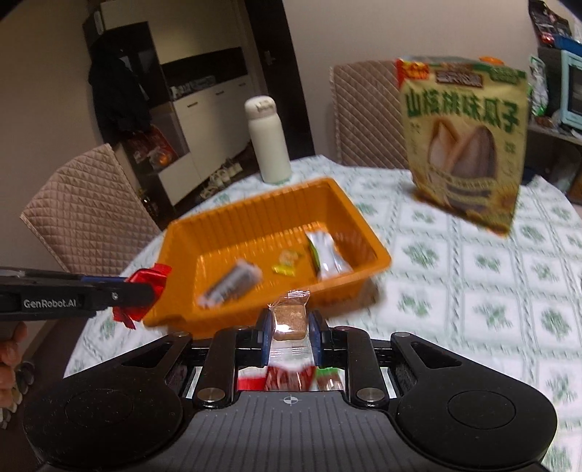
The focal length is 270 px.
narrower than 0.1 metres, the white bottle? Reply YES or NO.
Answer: YES
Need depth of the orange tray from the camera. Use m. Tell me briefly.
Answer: The orange tray sits 0.423 metres from the camera.
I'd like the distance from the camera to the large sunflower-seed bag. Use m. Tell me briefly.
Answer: Looking through the camera, the large sunflower-seed bag is about 0.263 metres away.
